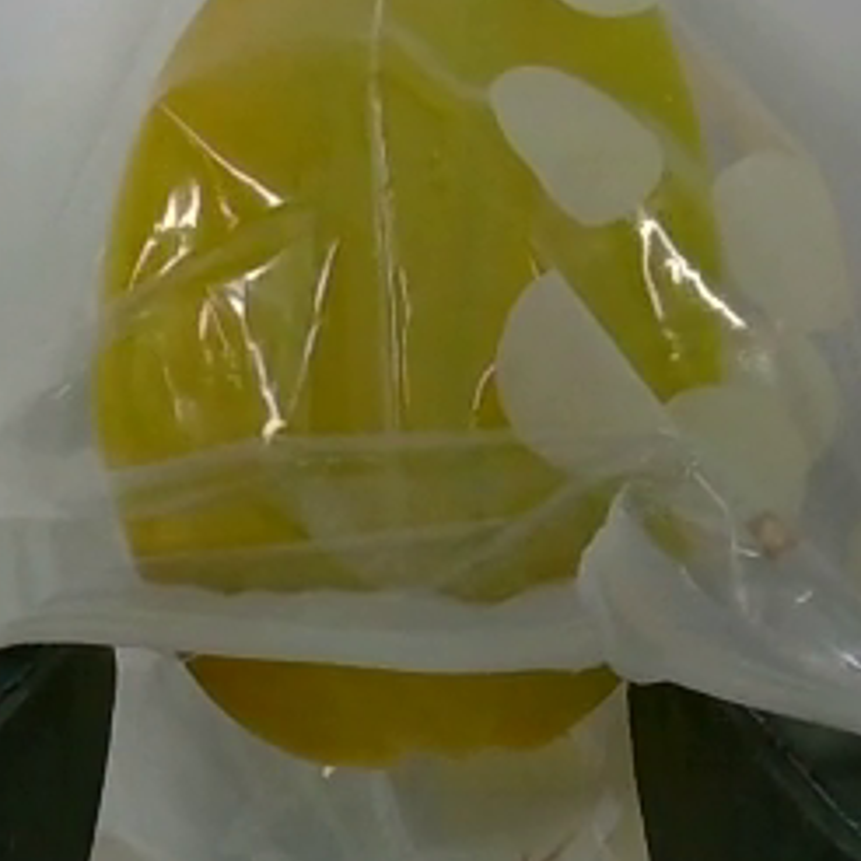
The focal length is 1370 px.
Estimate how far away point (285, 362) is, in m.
0.120
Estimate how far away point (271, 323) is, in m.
0.120
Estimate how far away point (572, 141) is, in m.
0.123
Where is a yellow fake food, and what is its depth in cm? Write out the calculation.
Position in the image: (411, 264)
Endpoints: (116, 205), (714, 231)
Size in pixels = √((714 - 116)² + (231 - 205)²) = 599 px
Physical size ≈ 5.6 cm
Distance from the camera = focal length × physical size / size in pixels = 1370 × 5.6 / 599 = 12.8 cm
